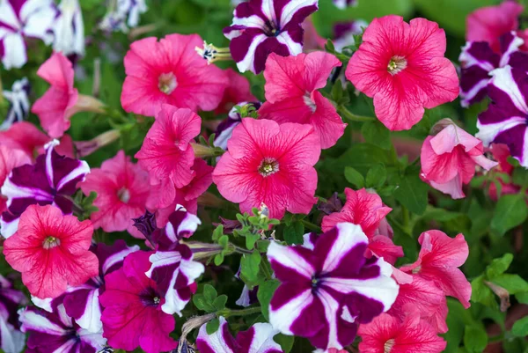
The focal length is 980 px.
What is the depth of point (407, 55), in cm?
59.6
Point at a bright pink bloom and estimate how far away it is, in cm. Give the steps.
Pixel: (403, 69)
Opposite edges: (385, 16), (420, 120)
Size in the image = sqrt((420 - 385)^2 + (120 - 16)^2) = 110 px
Actual size: about 6.6 cm
Depth = focal length * actual size / size in the image = 980 * 6.6 / 110 = 58.8 cm
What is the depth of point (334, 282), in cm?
53.0
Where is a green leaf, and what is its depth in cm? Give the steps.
Pixel: (509, 213)
Opposite edges: (495, 232), (523, 194)
Size in the image = sqrt((523 - 495)^2 + (232 - 194)^2) = 47 px
Actual size: about 3.3 cm
Depth = focal length * actual size / size in the image = 980 * 3.3 / 47 = 68.8 cm
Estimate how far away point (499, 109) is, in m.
0.623
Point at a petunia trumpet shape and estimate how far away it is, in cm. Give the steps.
Pixel: (329, 287)
Opposite edges: (269, 313), (386, 263)
Size in the image = sqrt((386 - 269)^2 + (313 - 263)^2) = 127 px
Actual size: about 6.8 cm
Depth = focal length * actual size / size in the image = 980 * 6.8 / 127 = 52.5 cm
